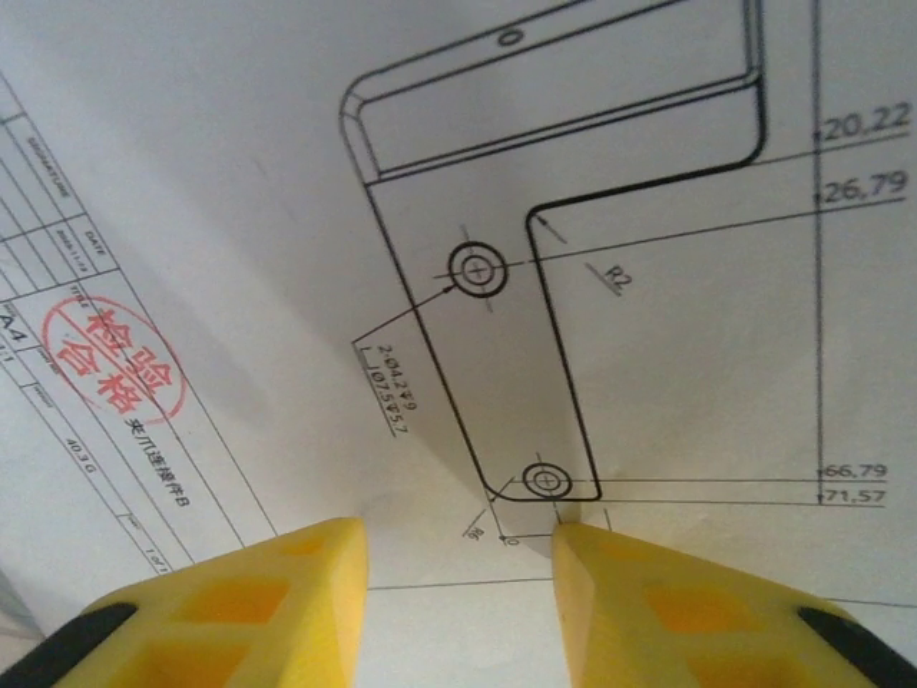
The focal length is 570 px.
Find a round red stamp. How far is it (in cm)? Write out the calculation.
Location: (109, 351)
Opposite edges: (60, 303), (173, 416)
Span in pixels = √((173 − 60)² + (416 − 303)²) = 160 px
Physical span ≈ 2.7 cm
Depth = focal length × physical span ÷ span in pixels = 570 × 2.7 ÷ 160 = 9.6 cm
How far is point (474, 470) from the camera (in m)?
0.09
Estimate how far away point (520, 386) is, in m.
0.08
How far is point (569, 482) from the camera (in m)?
0.08
